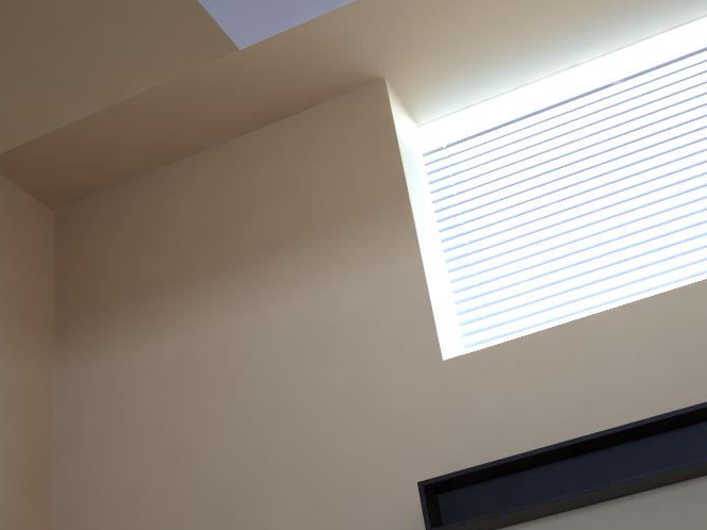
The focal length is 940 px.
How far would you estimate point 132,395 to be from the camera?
476 cm

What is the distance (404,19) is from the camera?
15.0ft

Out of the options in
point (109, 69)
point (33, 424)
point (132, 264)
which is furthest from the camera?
point (132, 264)

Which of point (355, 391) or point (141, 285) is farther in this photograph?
point (141, 285)

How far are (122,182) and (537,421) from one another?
110 inches

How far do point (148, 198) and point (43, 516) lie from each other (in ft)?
5.78

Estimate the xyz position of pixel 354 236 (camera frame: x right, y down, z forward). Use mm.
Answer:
(4, -136, 4600)

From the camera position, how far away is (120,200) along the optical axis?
5.36 m

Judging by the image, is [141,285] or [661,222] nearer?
[661,222]

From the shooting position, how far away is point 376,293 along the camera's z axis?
174 inches

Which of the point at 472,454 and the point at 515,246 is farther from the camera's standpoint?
the point at 515,246

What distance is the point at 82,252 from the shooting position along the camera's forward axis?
5312 mm

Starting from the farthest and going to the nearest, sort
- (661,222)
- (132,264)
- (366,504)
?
(132,264)
(661,222)
(366,504)

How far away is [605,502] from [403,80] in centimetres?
244

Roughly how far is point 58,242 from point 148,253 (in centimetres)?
66

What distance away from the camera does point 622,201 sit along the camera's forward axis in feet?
14.7

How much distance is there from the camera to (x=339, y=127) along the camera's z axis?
4921 millimetres

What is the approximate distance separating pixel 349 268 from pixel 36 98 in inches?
72.6

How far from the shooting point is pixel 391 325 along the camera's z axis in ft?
14.1

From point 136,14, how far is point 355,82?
221cm

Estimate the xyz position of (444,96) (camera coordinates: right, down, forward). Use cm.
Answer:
(49, -91, 512)

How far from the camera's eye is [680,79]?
461cm

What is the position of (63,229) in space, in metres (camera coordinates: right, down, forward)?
(-1.64, -0.20, 5.45)
